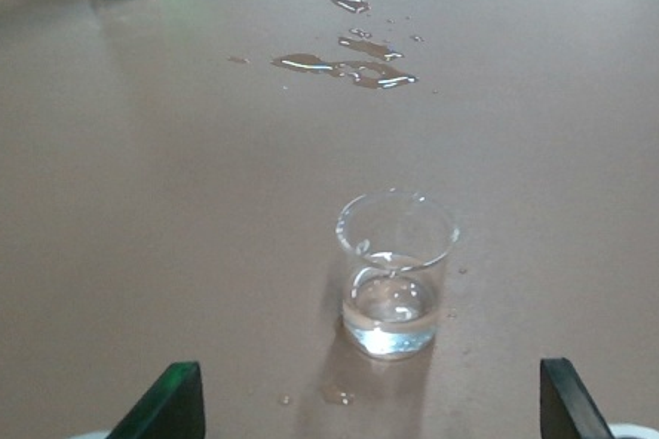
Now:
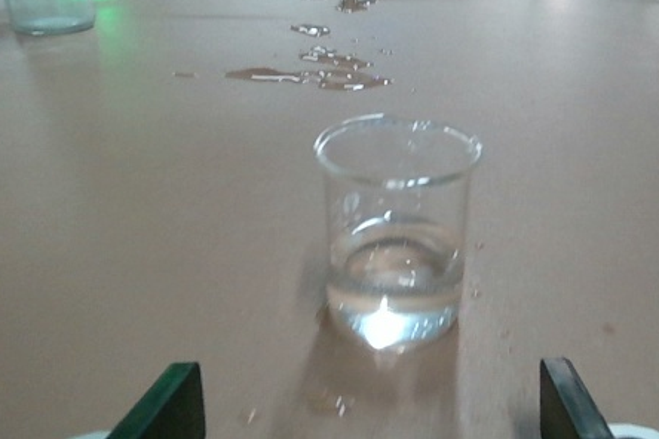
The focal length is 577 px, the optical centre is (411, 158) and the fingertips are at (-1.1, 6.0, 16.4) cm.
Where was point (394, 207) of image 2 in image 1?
[395, 251]
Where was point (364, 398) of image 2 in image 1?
[362, 392]
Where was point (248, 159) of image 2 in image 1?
[289, 165]
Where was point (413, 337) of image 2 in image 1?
[401, 350]
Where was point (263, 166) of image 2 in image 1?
[301, 175]
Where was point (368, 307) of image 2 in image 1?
[368, 326]
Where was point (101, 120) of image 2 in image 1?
[169, 113]
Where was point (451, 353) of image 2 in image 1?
[426, 364]
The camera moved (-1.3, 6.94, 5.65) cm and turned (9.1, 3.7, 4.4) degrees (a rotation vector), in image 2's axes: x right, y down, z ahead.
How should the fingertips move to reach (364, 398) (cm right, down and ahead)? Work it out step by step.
Match in image 1: (362, 392)
Lens distortion: small
With the camera's turn undone = (362, 392) rotated by (-9.1, -3.7, -4.4) degrees = (342, 514)
Disparity in y = 514 − 398 = 116 px
Pixels from centre = 514 − 158 = 356 px
Depth = (focal length × move down − pixels from centre × move ahead) ÷ disparity = (577 × 6.94 − 356 × 5.65) ÷ 116 = (4004.38 − 2011.4) ÷ 116 = 1992.98 ÷ 116 = 17.2 cm
Right of the camera = (x − centre x) × depth ÷ focal length = (364 − 411) × 17.2 ÷ 577 = -1.4 cm
Down from the camera = (y − centre y) × depth ÷ focal length = (398 − 158) × 17.2 ÷ 577 = 7.2 cm
Offset = (right, down, depth) − fingertips = (-1.4, 7.2, 17.2) − (-1.1, 6.0, 16.4) = (-0.3, 1.2, 0.8) cm
Between the fingers? maybe
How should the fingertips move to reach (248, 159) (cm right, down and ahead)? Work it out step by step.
Match in image 1: (289, 165)
Lens distortion: small
With the camera's turn undone = (289, 165) rotated by (-9.1, -3.7, -4.4) degrees = (252, 270)
Disparity in y = 270 − 159 = 111 px
Pixels from centre = 270 − 158 = 112 px
Depth = (focal length × move down − pixels from centre × move ahead) ÷ disparity = (577 × 6.94 − 112 × 5.65) ÷ 111 = (4004.38 − 632.8) ÷ 111 = 3371.58 ÷ 111 = 30.4 cm
Right of the camera = (x − centre x) × depth ÷ focal length = (248 − 411) × 30.4 ÷ 577 = -8.6 cm
Down from the camera = (y − centre y) × depth ÷ focal length = (159 − 158) × 30.4 ÷ 577 = 0.1 cm
Offset = (right, down, depth) − fingertips = (-8.6, 0.1, 30.4) − (-1.1, 6.0, 16.4) = (-7.5, -5.9, 14.0) cm
Between the fingers? no
